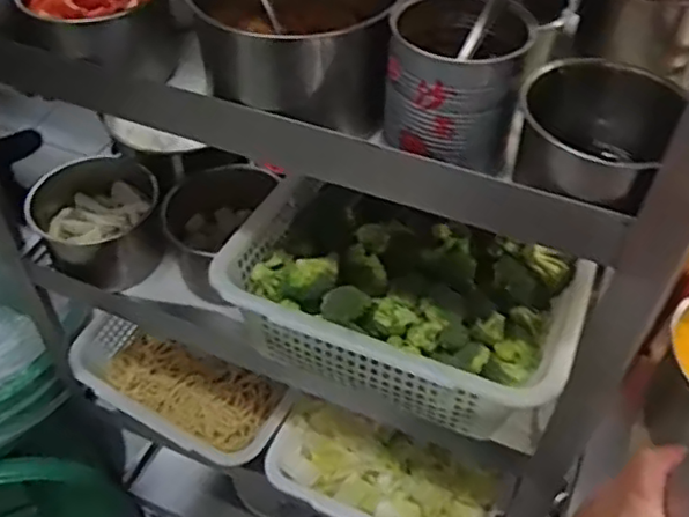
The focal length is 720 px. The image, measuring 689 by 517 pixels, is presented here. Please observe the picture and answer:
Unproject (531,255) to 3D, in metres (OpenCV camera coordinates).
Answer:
(0.200, -0.004, 0.775)

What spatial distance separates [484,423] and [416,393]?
7.0 cm

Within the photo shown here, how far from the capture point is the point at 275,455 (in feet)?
3.15

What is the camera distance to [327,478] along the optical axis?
0.94m

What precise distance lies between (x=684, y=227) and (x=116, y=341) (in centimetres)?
85.3

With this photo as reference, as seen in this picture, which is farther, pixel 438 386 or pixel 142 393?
pixel 142 393

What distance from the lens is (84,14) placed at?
0.57 meters

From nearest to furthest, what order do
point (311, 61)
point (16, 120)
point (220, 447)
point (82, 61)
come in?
point (311, 61)
point (82, 61)
point (220, 447)
point (16, 120)

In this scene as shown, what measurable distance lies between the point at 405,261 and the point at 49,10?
1.334ft

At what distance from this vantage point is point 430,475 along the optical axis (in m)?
0.93

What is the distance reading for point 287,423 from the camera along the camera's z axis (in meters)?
0.98

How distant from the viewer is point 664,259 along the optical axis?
48.2 cm

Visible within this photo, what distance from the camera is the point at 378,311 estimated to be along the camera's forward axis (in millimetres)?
704

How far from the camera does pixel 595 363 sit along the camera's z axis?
1.951 feet

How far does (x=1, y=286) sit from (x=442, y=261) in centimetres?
89.2

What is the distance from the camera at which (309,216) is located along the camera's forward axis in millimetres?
816

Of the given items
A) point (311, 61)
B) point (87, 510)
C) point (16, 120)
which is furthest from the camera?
point (16, 120)

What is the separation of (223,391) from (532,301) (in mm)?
469

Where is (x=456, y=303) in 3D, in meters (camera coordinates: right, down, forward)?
(0.110, 0.044, 0.716)

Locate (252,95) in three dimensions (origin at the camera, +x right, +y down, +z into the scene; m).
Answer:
(-0.072, -0.128, 0.562)

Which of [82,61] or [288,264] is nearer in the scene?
[82,61]

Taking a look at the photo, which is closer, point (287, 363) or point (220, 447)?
point (287, 363)

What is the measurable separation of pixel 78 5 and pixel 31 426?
76.7cm
